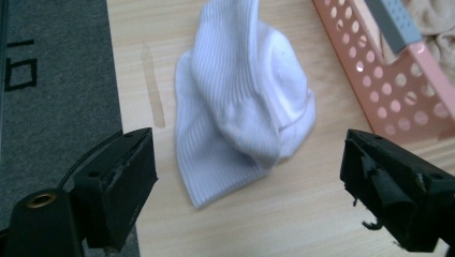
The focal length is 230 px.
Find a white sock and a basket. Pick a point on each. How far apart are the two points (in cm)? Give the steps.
White sock: pixel (245, 97), depth ≈ 15.8 cm
Basket: pixel (404, 88), depth ≈ 16.6 cm
Offset in the image plane ≈ 11.5 cm
Depth offset = 16.6 - 15.8 = 0.8 cm
Total distance = √(offset in the image plane² + depth offset²) = √(11.5² + 0.8²) = 11.5 cm
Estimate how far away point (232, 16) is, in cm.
18.1
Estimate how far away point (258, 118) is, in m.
0.157
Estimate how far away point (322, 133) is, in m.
0.212
